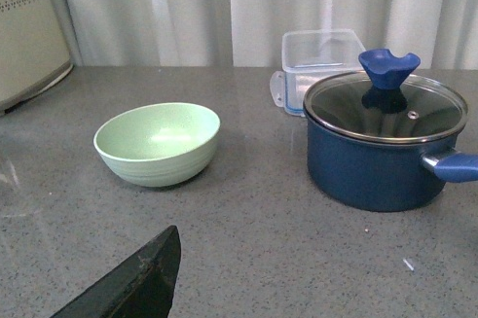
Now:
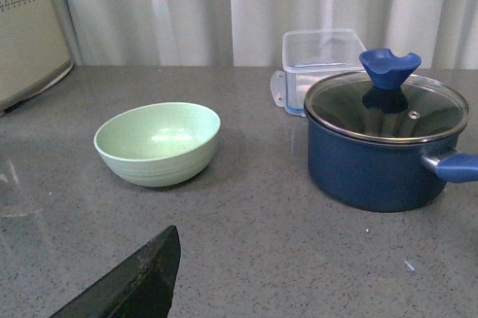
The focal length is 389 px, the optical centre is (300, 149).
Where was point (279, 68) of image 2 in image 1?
[279, 68]
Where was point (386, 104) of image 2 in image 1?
[385, 104]
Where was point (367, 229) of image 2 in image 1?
[366, 229]
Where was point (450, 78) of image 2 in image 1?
[449, 78]
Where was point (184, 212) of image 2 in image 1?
[184, 212]
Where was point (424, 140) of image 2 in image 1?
[423, 140]
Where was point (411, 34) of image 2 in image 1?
[410, 34]
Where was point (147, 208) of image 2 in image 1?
[147, 208]
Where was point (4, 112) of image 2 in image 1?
[4, 112]
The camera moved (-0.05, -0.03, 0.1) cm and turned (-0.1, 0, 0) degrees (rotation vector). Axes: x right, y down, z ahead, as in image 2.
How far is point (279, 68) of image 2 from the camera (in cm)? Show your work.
In image 1: (279, 68)
Lens distortion: small
Corrected for the turn = (279, 68) rotated by (0.1, 0, 0) degrees = (279, 67)
Shift in y = 67 - 68 = -1 px, too small to triangulate
Depth by eye ≈ 75.9 cm
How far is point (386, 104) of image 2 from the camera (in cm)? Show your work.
In image 1: (385, 104)
Lens distortion: small
Corrected for the turn = (385, 104) rotated by (0.1, 0, 0) degrees = (385, 103)
Shift in x = 385 - 386 = -1 px, too small to triangulate
Depth by eye ≈ 39.4 cm
